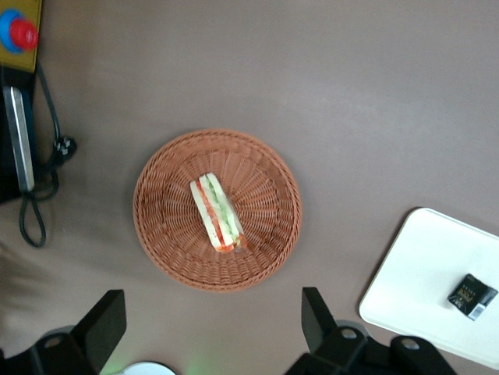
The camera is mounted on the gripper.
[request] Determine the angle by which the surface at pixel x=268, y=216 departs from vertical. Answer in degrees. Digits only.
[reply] 88
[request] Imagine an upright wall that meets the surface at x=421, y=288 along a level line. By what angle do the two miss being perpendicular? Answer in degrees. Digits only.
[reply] 0
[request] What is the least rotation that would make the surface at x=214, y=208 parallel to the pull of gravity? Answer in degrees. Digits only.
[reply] 38
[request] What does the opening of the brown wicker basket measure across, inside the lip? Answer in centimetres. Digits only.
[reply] 27
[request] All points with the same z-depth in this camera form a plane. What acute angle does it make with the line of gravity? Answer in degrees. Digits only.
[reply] 78
